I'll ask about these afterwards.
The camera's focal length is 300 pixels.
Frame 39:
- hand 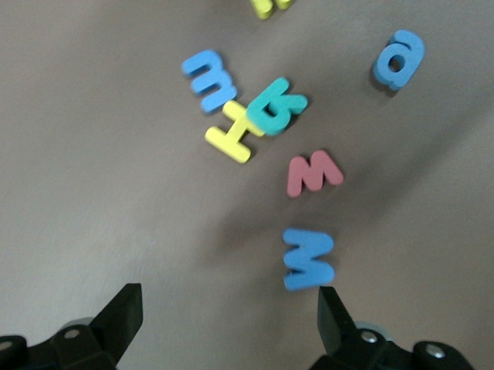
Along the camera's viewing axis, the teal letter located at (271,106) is 186 millimeters out.
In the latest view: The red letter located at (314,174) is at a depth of 188 millimeters.
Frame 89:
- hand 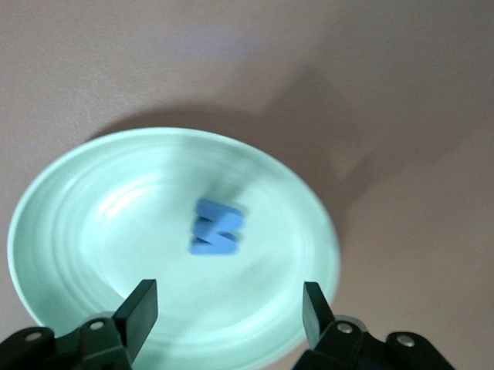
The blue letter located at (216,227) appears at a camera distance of 189 millimeters.
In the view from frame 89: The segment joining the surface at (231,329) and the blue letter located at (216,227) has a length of 99 millimeters.
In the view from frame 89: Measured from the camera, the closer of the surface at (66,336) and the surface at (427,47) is the surface at (66,336).
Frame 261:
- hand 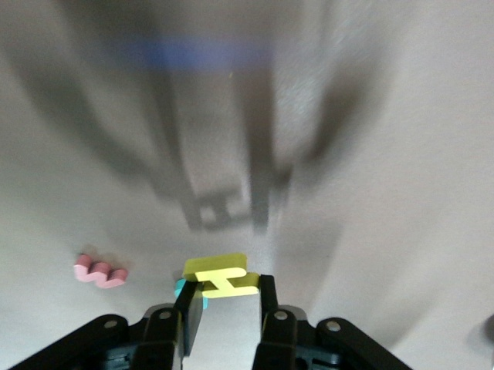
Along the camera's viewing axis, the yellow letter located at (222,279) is 141 millimeters out.
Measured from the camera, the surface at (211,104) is 118 millimeters away.
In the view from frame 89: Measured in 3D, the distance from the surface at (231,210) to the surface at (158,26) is 108 millimeters.
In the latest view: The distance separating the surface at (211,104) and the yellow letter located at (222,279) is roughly 80 millimeters.
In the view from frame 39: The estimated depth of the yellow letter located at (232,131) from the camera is 189 millimeters.
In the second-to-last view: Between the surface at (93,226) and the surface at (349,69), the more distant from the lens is the surface at (93,226).
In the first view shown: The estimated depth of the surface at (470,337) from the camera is 191 millimeters.
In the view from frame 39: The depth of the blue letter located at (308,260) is 190 millimeters.
